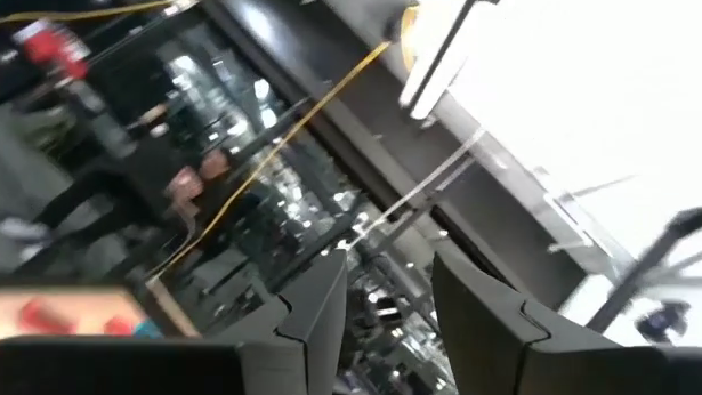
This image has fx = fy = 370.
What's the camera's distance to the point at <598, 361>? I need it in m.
0.04m
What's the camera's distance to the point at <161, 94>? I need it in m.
3.76m
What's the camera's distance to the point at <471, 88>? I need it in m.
2.87m
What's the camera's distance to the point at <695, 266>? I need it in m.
2.46m
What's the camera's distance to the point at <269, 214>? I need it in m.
3.73m
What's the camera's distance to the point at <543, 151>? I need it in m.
2.88m
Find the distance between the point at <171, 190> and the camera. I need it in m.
2.61m
